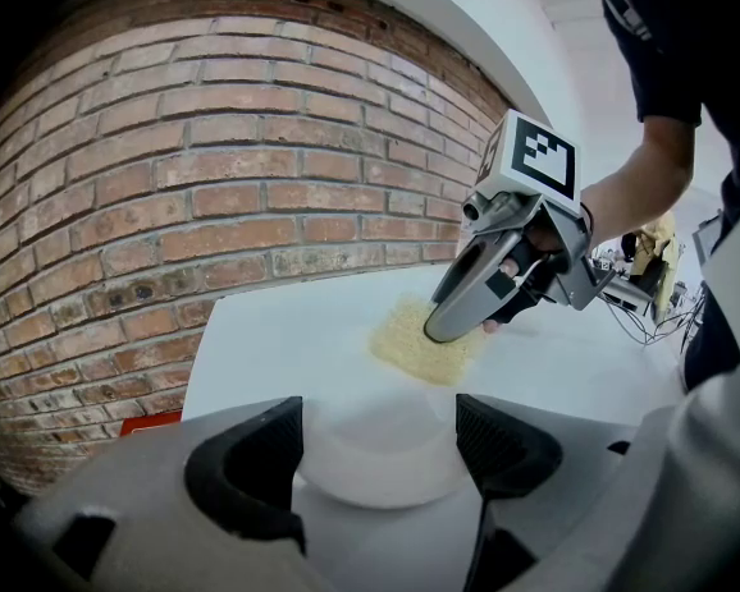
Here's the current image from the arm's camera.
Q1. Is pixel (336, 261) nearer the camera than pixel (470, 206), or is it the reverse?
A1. Pixel (470, 206)

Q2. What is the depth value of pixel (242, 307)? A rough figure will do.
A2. 26 cm

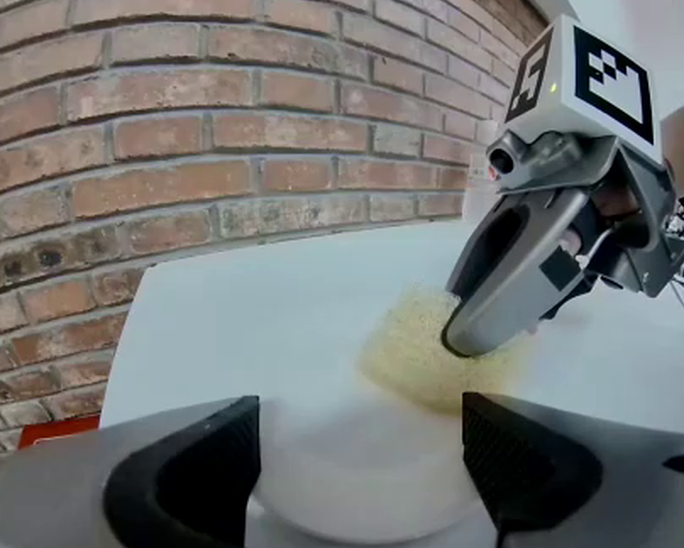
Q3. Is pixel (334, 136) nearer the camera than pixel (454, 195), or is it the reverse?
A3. Pixel (334, 136)

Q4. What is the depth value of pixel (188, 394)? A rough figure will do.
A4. 13 cm

